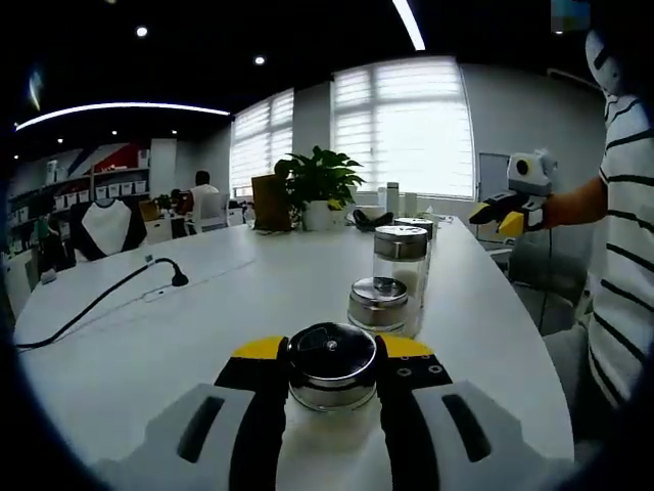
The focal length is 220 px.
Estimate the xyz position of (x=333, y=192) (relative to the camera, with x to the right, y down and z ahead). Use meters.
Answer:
(-0.002, -0.215, 0.911)

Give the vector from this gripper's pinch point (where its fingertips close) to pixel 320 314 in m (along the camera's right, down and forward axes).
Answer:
(-0.016, 0.045, 0.150)

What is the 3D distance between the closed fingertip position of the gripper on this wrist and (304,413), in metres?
0.082

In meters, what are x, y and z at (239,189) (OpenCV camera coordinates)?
(-1.785, -0.999, 3.701)

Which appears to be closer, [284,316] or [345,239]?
[284,316]

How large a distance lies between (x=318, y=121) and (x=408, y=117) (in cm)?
118.8

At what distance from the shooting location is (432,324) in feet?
0.774

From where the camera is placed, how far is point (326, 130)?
98.97 inches

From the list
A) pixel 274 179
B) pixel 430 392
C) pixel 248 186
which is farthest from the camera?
pixel 248 186

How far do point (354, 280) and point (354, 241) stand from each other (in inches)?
12.53

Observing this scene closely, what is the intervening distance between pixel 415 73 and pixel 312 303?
2.744m

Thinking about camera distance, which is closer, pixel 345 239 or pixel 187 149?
pixel 345 239

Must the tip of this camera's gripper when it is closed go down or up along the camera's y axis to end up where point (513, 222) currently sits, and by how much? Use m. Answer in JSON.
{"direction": "up", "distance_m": 0.076}

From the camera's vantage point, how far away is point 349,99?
2.303 m

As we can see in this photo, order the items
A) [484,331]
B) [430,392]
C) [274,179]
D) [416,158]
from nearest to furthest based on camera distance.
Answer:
[430,392] < [484,331] < [274,179] < [416,158]

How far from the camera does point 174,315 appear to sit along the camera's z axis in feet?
0.773

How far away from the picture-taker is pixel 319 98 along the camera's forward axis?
2.460 metres

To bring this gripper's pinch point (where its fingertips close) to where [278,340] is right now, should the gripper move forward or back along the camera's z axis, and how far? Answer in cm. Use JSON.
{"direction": "back", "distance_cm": 2.6}

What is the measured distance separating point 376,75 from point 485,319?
286.3 centimetres

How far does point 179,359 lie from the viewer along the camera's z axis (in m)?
0.158

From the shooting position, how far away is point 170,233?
208.9 centimetres

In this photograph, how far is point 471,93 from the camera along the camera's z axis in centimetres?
153.8

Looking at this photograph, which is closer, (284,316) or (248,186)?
(284,316)

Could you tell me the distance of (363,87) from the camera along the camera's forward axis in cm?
217.2

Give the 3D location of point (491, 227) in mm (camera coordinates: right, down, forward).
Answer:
(1472, -142, 1625)

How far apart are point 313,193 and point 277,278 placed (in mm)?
553

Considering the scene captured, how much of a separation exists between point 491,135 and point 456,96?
0.578 meters
